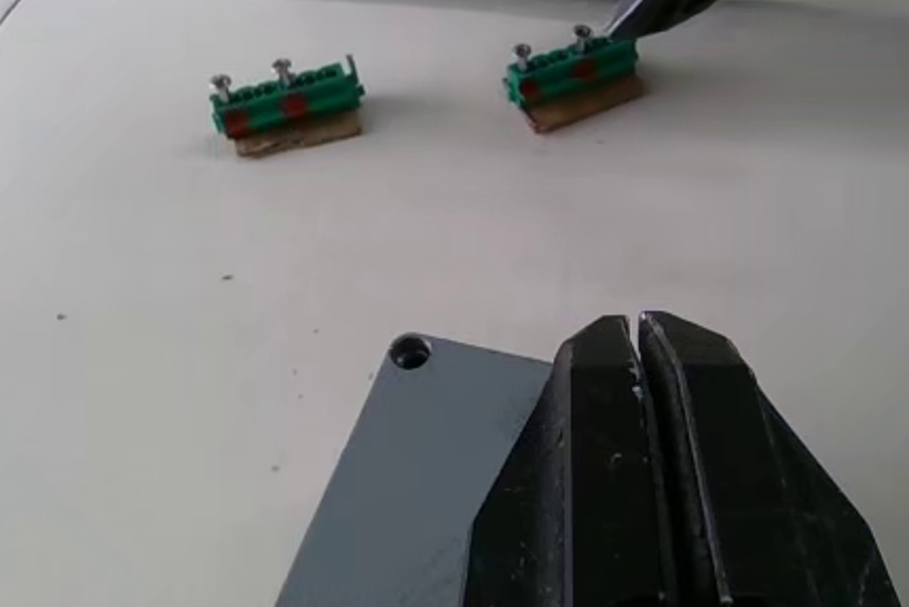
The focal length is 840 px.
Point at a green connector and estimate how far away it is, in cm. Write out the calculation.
Location: (330, 89)
Opposite edges: (213, 111), (357, 77)
Span in pixels = √((357 − 213)² + (111 − 77)²) = 148 px
True span ≈ 4.7 cm
Depth = focal length × true span / span in pixels = 840 × 4.7 / 148 = 26.7 cm
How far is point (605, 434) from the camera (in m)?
0.069
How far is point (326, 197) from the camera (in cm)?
26.1
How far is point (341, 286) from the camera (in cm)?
24.0
